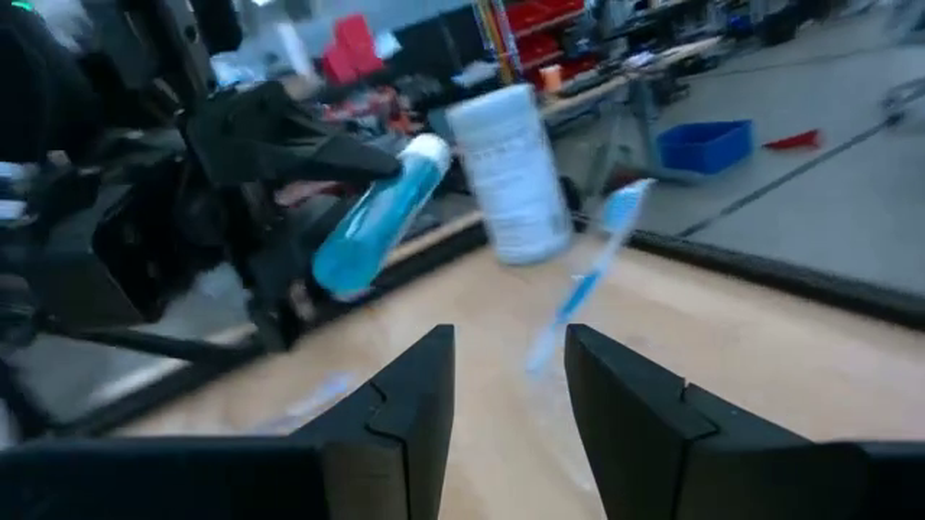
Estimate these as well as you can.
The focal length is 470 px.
Query: how far is the toothbrush at (596, 270) in front of gripper along the direction its pointing
Answer in mm. No need to be exact.
Result: 201 mm along the approach axis.
Query: how far is the tube at (377, 217) in front of gripper along the direction its pointing
Answer in mm. No need to be exact.
Result: 70 mm along the approach axis.
Query: how much do we shift the wrist sideways to center the fingers on the toothbrush at (596, 270)
Answer in mm. No need to be exact.
Result: Just about 79 mm right.
